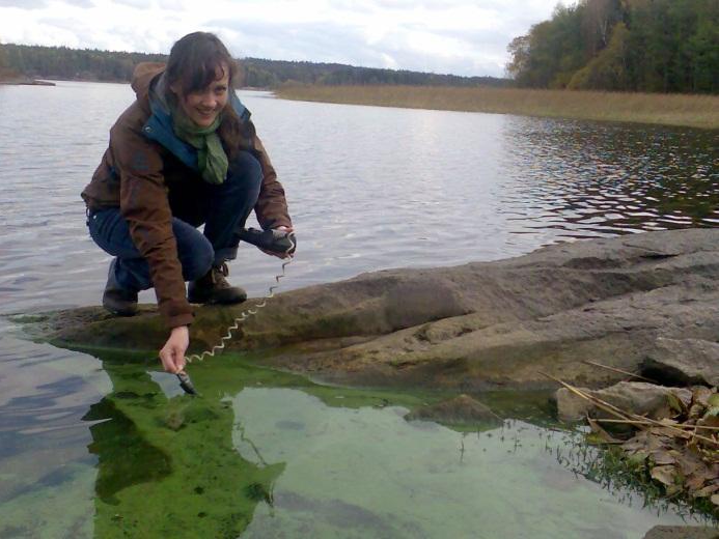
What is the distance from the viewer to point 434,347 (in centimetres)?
403

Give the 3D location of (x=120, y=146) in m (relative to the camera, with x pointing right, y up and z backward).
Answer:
(-1.05, 0.54, -3.29)

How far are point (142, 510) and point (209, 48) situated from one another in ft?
5.94

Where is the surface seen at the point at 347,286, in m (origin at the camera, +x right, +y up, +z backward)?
(-0.08, -0.10, -4.55)

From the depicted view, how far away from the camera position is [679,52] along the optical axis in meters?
54.5

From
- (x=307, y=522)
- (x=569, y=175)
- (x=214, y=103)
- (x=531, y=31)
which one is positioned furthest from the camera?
(x=531, y=31)

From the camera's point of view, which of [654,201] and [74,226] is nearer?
[74,226]

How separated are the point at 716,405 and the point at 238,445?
1.99 metres

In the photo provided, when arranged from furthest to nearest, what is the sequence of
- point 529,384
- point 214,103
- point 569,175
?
1. point 569,175
2. point 529,384
3. point 214,103

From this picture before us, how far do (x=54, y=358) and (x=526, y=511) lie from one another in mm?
2661

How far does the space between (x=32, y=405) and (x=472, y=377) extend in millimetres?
2143

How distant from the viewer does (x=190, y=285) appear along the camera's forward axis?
4382 millimetres

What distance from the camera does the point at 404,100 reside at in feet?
185

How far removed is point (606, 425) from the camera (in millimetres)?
3376

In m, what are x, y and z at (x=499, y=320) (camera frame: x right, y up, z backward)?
(0.82, -0.30, -4.38)

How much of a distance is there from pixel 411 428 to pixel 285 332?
50.8 inches

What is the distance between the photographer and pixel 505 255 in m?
7.86

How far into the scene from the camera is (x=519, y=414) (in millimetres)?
3553

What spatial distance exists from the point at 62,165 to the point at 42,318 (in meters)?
8.92

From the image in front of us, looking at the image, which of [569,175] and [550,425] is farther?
[569,175]

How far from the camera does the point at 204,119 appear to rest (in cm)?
329

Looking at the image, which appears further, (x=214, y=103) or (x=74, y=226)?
(x=74, y=226)

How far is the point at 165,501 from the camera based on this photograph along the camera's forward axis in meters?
2.60
